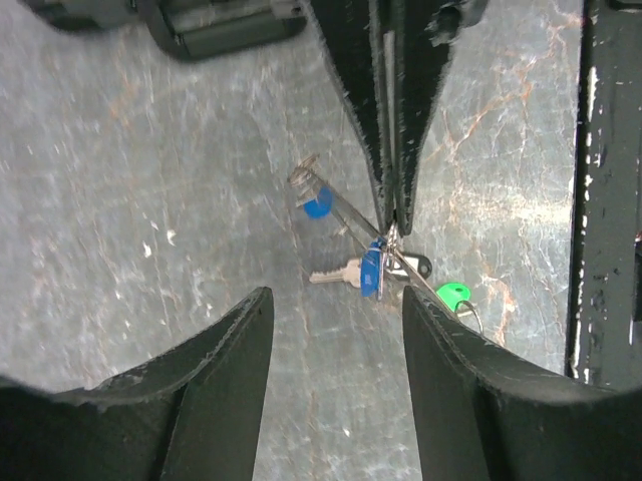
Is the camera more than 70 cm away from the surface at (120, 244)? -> no
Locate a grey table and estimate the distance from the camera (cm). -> (60, 200), 40.4 cm
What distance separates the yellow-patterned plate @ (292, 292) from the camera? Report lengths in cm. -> yellow-patterned plate not found
